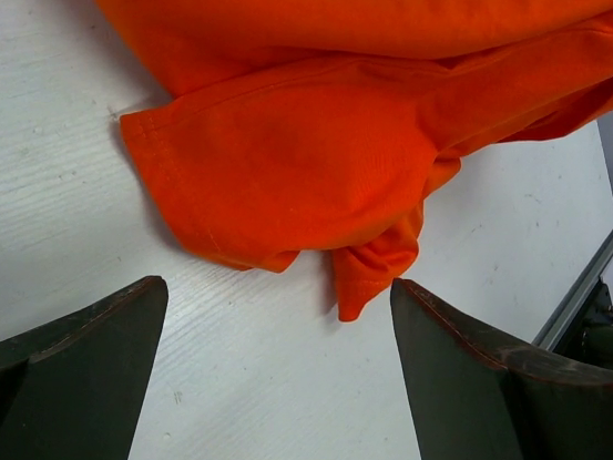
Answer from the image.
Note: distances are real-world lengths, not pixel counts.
Prompt: What is the distance between the spot at pixel 412,111 and the spot at pixel 11,440, measured point to point? No need to be exact.
Response: 25 cm

Prompt: Please tell me the depth of the spot at pixel 59,200 as seen from the camera. No need to be exact.
Response: 20 cm

Prompt: Checking: how far is the spot at pixel 484,51 from my camera right now? No need to be exact.
Response: 24 cm

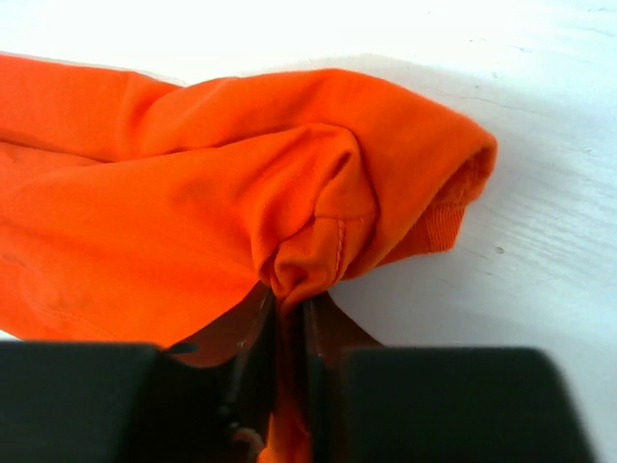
Prompt: What is the distance between the spot at pixel 587,282 and the spot at pixel 210,254, measured point to point? No need to be exact.
Response: 13 cm

Prompt: Please tell me the depth of the spot at pixel 210,254 as seen from the camera. No need to be exact.
Response: 15 cm

Prompt: Checking: how far is the spot at pixel 359,25 from my camera right now? No need to be exact.
Response: 13 cm

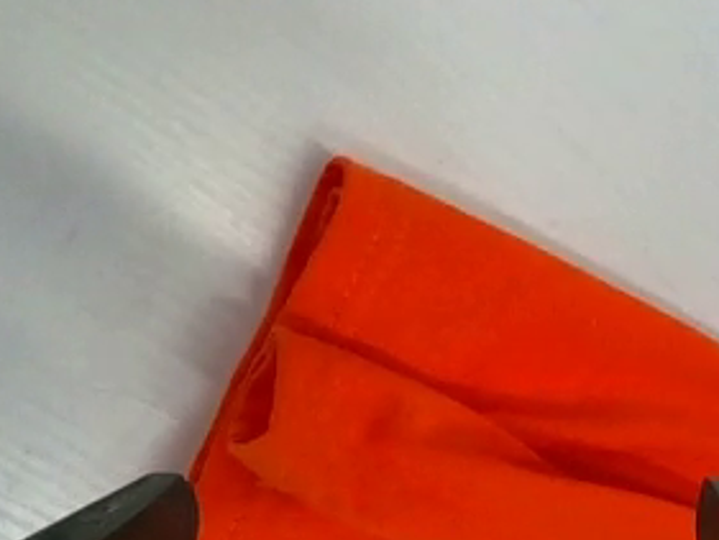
Prompt: What is the distance between the spot at pixel 62,39 and the spot at pixel 157,254, measured point to point? No need to be exact.
Response: 5 cm

Prompt: Please tell me the depth of the spot at pixel 643,57 as seen from the camera. No need to be exact.
Response: 28 cm

Prompt: Checking: how far is the spot at pixel 62,39 from my camera right now? No need to be exact.
Response: 23 cm

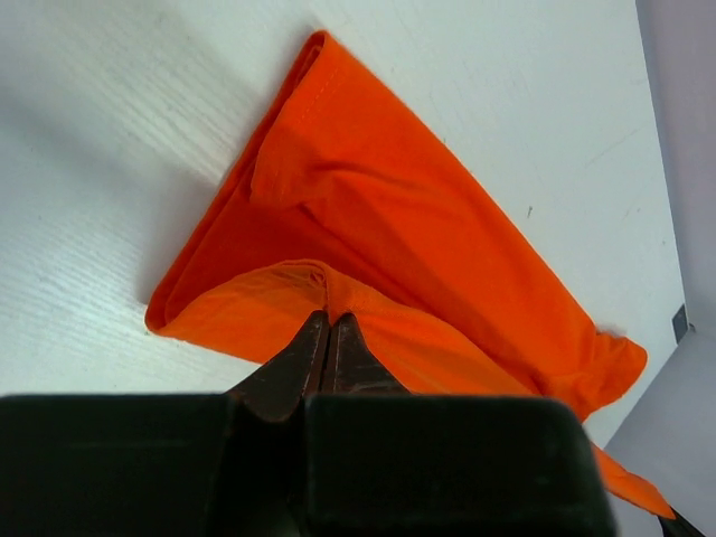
Prompt: What is the distance between the spot at pixel 586,305 and the spot at pixel 644,200, measured point to point? No need to be exact.
Response: 13 cm

Prompt: Please tell me the depth of the spot at pixel 481,272 as seen from the camera. No need to be exact.
Response: 36 cm

Prompt: Checking: how far is the spot at pixel 644,200 from my camera right now? No need to be exact.
Response: 48 cm

